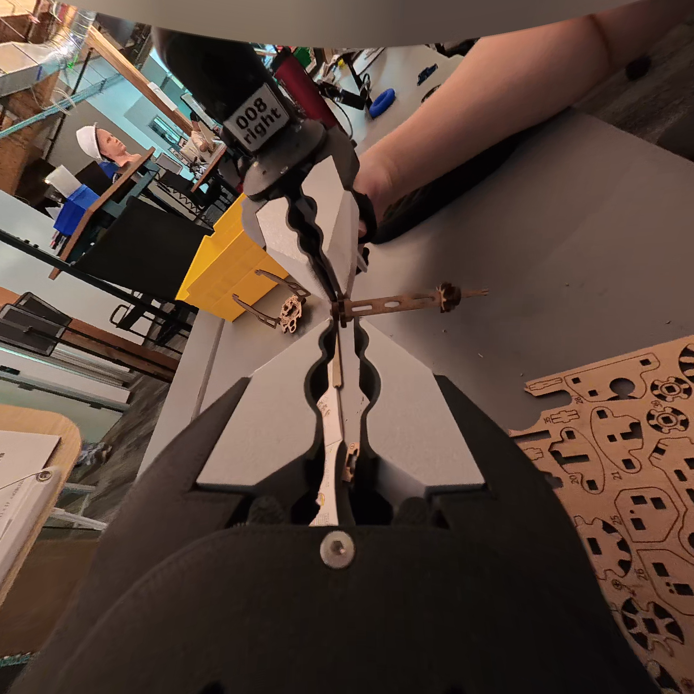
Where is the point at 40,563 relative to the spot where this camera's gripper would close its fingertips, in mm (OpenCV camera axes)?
(-1872, 1337, 1627)

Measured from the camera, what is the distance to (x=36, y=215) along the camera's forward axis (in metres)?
4.23

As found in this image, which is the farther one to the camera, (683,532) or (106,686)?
(683,532)

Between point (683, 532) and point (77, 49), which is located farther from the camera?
point (77, 49)

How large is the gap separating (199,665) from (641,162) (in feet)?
1.05

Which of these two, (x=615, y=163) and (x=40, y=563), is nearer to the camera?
(x=615, y=163)

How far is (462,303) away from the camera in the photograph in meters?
0.24

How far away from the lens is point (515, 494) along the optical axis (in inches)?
2.45

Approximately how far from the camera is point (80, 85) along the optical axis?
15.702 feet

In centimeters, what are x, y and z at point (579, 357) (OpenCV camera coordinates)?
(13.4, 0.6, 16.8)

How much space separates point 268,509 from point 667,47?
1898 millimetres

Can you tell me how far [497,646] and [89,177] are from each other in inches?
117.94

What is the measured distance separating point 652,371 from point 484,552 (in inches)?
6.24

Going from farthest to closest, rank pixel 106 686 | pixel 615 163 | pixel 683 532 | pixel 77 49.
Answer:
pixel 77 49
pixel 615 163
pixel 683 532
pixel 106 686

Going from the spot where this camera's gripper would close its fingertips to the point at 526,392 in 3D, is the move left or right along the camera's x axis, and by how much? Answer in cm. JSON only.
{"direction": "right", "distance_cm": 11.0}

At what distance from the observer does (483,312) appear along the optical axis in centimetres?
22.2

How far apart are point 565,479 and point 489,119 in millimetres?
281

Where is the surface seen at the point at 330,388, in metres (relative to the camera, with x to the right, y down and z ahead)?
(-0.016, 0.041, 0.290)

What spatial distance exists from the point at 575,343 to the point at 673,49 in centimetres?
169.8

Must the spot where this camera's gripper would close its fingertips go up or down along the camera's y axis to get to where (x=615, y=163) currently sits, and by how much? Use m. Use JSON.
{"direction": "up", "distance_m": 0.119}

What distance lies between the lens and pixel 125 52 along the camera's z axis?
4.66 m

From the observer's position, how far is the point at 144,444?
105.09 inches

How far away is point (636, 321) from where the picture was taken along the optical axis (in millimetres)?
159

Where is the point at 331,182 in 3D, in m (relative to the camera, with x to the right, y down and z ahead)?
(-0.009, -0.099, 0.174)

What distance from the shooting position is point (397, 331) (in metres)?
0.27

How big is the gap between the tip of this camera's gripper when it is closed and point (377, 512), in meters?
0.14

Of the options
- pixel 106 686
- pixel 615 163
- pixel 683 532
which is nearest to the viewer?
pixel 106 686
